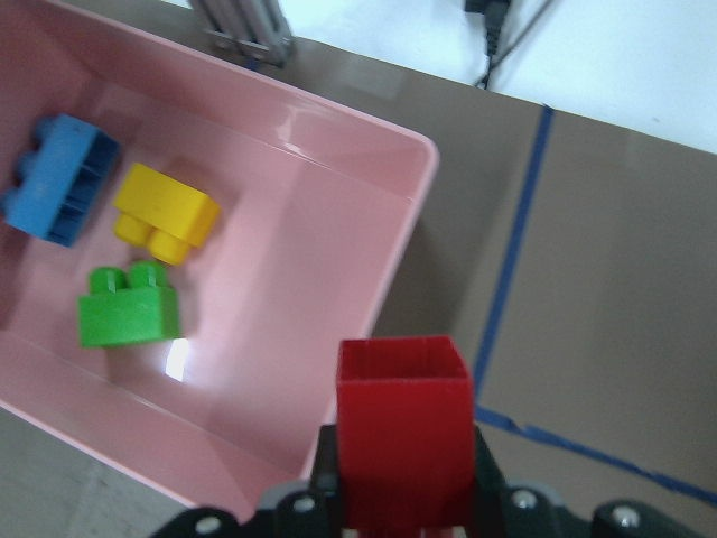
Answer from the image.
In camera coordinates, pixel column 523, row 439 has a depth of 36.9 cm.
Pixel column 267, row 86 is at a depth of 31.7 cm.
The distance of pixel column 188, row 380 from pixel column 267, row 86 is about 22.2 cm.
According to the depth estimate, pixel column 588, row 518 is 35.7 cm from the camera.
